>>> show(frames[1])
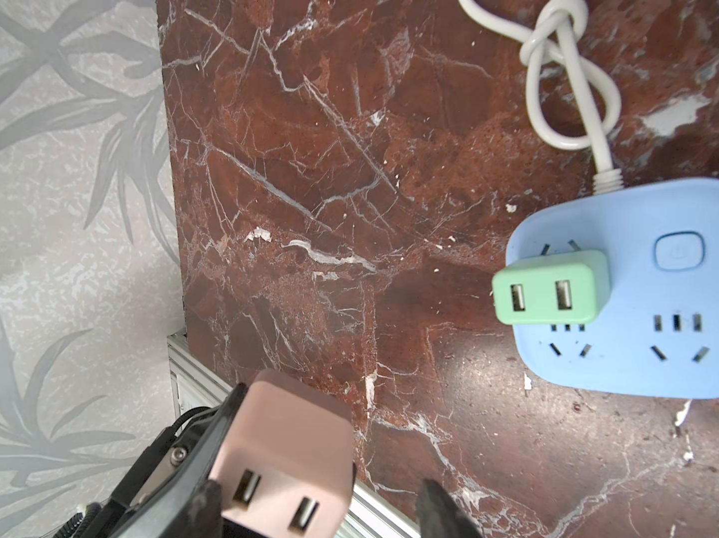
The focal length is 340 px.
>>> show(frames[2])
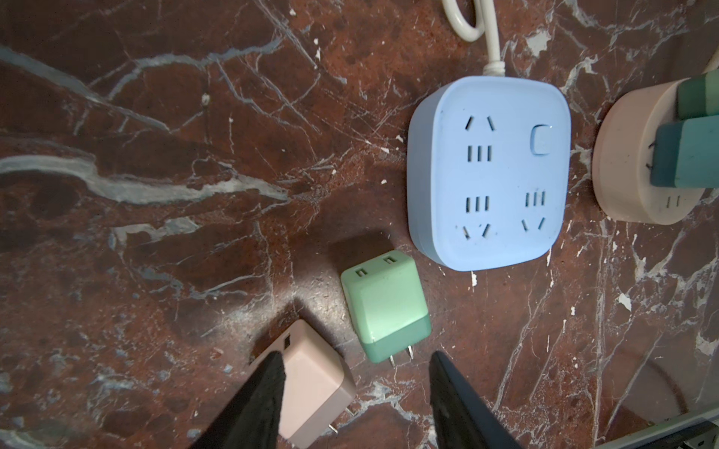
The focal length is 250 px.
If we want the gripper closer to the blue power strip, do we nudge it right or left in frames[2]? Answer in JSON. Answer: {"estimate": "right"}
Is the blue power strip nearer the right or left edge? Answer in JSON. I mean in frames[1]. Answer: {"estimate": "right"}
